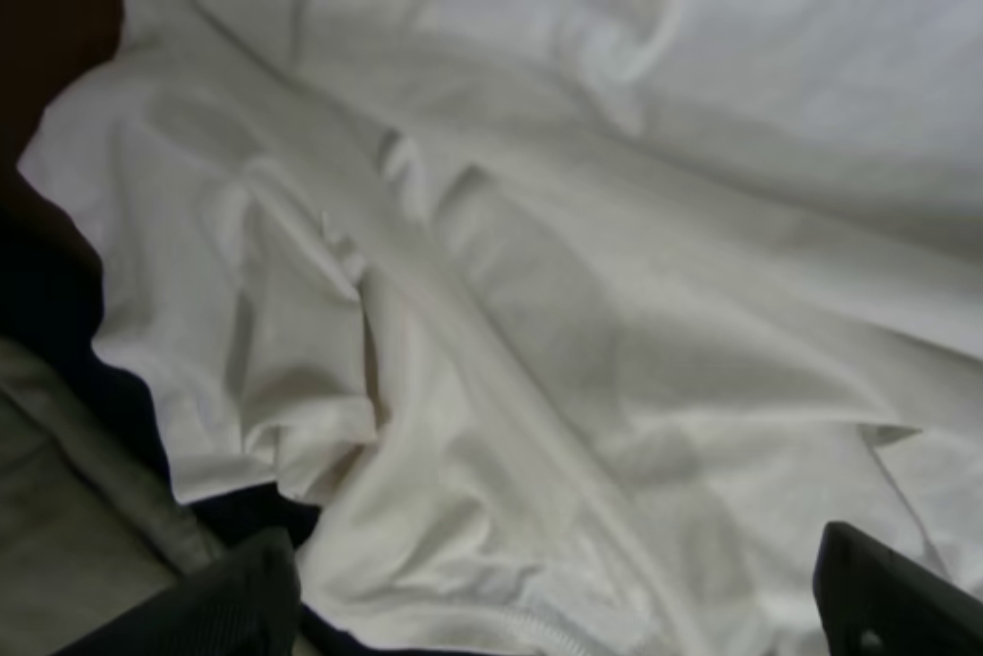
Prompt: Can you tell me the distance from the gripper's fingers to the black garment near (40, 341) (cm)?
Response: 27.6

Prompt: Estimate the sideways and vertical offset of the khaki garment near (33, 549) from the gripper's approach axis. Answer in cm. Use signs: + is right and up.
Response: -21.9, -11.6

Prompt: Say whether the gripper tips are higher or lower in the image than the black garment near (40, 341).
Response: lower

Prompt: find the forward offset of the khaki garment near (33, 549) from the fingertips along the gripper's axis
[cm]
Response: 11.7

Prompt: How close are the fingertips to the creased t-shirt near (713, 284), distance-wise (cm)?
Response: 14.6

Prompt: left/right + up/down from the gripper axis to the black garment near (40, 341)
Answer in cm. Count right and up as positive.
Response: -22.1, -4.1

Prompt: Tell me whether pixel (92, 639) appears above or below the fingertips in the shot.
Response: below

